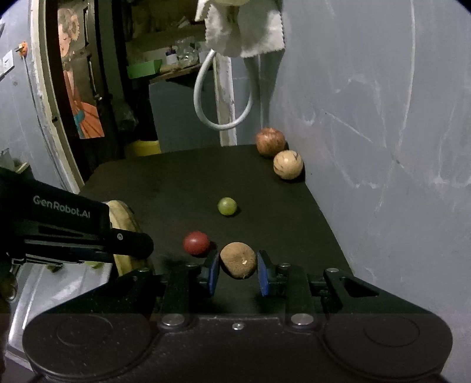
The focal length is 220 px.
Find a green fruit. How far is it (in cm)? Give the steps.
Position in the image: (226, 206)
Edge pixels: (220, 199), (234, 213)
Apparent size = sqrt((234 - 220)**2 + (213 - 199)**2) = 20 px
Actual size ~ 2.8 cm
Depth = focal length * actual size / apparent size = 220 * 2.8 / 20 = 30.8 cm
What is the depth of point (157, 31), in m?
1.404
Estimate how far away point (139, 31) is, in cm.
133.5
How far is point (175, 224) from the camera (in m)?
0.320
